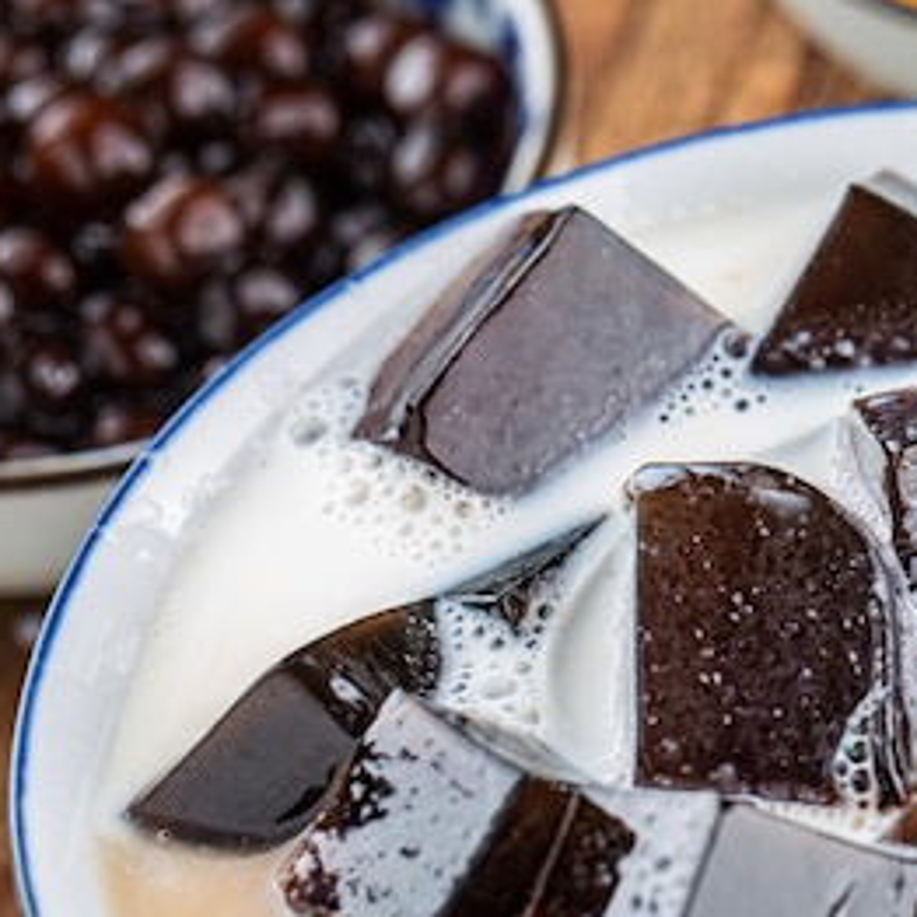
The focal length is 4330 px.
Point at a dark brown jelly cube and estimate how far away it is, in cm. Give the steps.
Position in the image: (320, 715)
Edge pixels: (162, 834), (586, 526)
Apparent size = sqrt((586 - 162)^2 + (834 - 526)^2) = 524 px
Real size ≈ 3.8 cm
Distance from the camera = focal length * real size / apparent size = 4330 * 3.8 / 524 = 31.4 cm
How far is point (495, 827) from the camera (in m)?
0.296
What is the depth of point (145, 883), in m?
0.314
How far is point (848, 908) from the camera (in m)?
0.293
